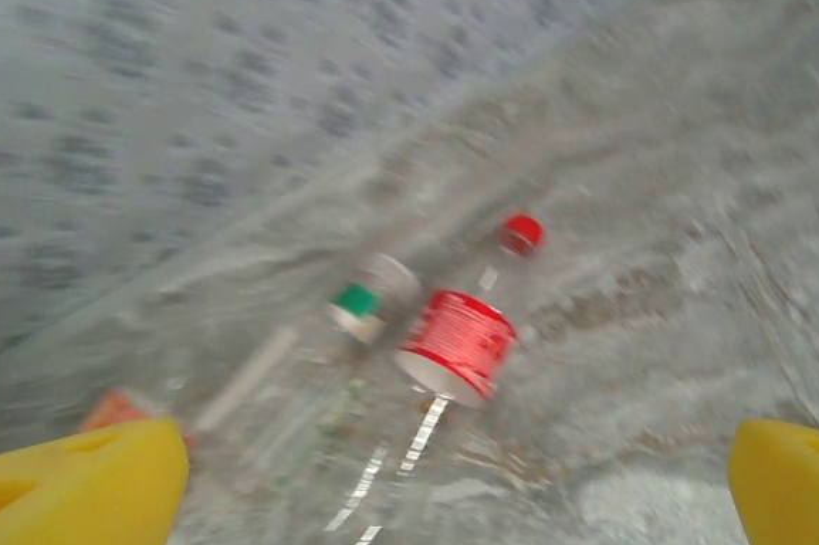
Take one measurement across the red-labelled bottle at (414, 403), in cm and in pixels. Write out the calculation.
Actual size ≈ 7.6 cm
Opposite edges: (364, 368), (459, 435)
Size in pixels = sqrt((459 - 364)^2 + (435 - 368)^2) = 116 px
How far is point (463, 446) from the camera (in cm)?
34.7
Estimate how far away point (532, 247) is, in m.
0.376
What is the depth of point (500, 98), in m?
0.503
